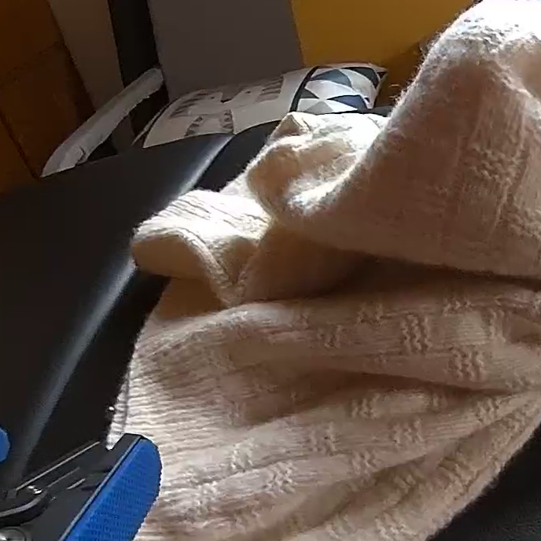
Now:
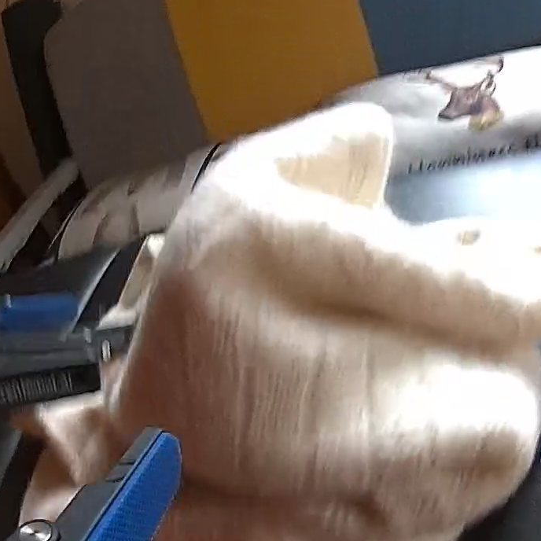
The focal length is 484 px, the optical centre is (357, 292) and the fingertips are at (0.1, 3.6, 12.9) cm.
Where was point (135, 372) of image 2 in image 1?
[385, 157]
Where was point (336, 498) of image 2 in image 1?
out of view
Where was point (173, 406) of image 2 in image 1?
[445, 172]
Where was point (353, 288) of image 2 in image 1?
out of view
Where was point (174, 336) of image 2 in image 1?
[465, 114]
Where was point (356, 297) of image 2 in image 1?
out of view
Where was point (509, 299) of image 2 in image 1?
out of view
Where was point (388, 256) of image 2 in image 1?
out of view
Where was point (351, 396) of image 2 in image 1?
out of view
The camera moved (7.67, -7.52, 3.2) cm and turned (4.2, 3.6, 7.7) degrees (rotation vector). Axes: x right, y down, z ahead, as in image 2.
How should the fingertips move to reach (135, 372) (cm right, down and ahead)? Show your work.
Same point in image 1: (385, 157)
Lens distortion: too large to triangulate
Depth by eye ≈ 15.9 cm
Right of the camera ≈ -7.9 cm
Down from the camera ≈ 2.9 cm
From the fingertips = (right, down, depth) - fingertips = (-7.9, 2.9, 15.9) - (0.1, 3.6, 12.9) = (-8.0, -0.7, 3.0) cm
Would the fingertips close on that exact spot? no
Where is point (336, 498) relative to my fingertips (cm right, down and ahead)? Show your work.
Same point in image 1: out of view, so can't triangulate
Depth by eye ≈ 16.7 cm
Right of the camera ≈ -0.8 cm
Down from the camera ≈ 7.6 cm
From the fingertips = (right, down, depth) - fingertips = (-0.8, 7.6, 16.7) - (0.1, 3.6, 12.9) = (-0.9, 4.0, 3.8) cm
Would the fingertips close on that exact spot? no
